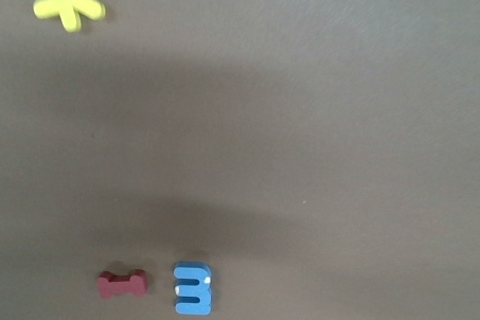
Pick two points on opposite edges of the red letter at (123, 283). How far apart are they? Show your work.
True span ~ 3.3 cm
Edges: (97, 285), (146, 282)
Span in pixels = sqrt((146 - 97)**2 + (285 - 282)**2) = 49 px
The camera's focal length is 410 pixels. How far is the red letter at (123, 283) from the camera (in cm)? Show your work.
Distance = focal length * true span / span in pixels = 410 * 3.3 / 49 = 27.6 cm
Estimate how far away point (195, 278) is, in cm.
26.6
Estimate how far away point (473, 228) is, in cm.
25.1
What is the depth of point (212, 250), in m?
0.268
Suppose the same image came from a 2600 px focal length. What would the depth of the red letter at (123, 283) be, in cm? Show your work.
Distance = focal length * true span / span in pixels = 2600 * 3.3 / 49 = 175.1 cm
